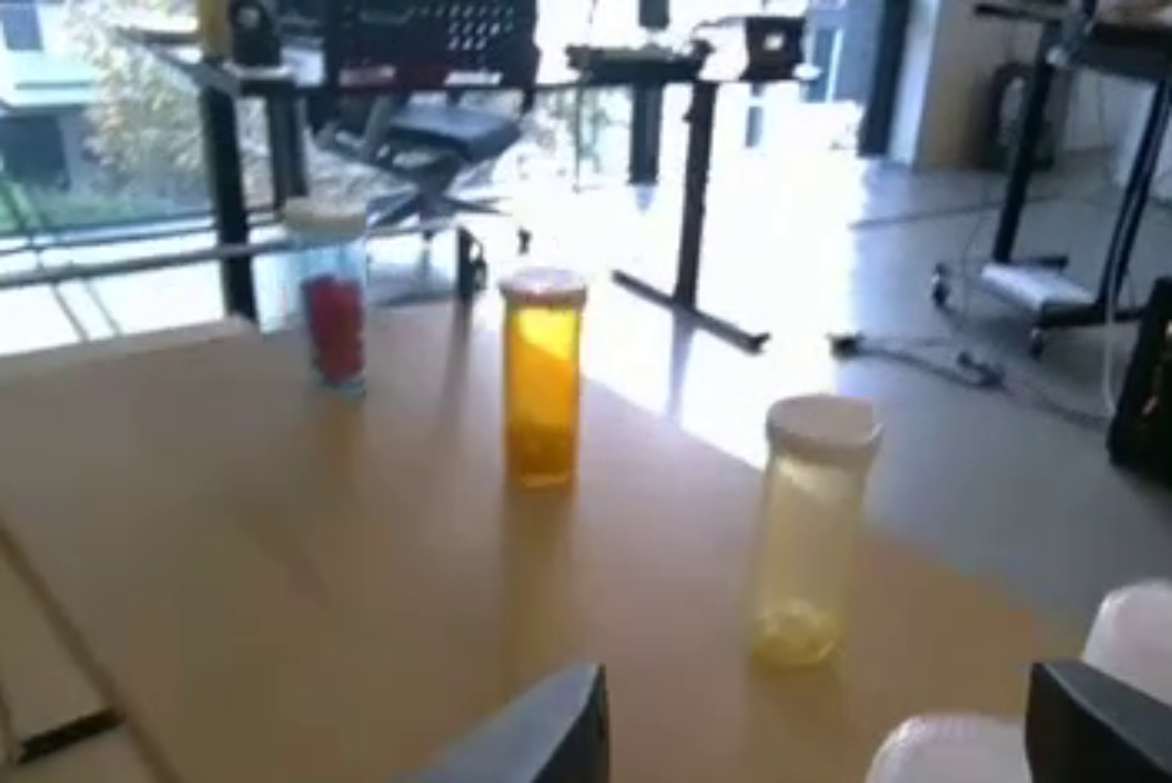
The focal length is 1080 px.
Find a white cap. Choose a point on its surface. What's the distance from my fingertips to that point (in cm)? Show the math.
Where the fingertips would meet: pixel (838, 701), depth ≈ 10.9 cm
White cap: pixel (820, 428), depth ≈ 23.8 cm
Forward = object depth − fingertip depth = 23.8 − 10.9 = 12.9 cm
Right of the fingertips ≈ 0.9 cm
Down from the fingertips ≈ -3.8 cm
Distance = √(forward² + right² + down²) = √(12.9² + 0.9² + (-3.8)²) = 13.5 cm
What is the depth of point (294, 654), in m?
0.247
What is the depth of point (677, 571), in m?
0.293
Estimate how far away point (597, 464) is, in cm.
34.3
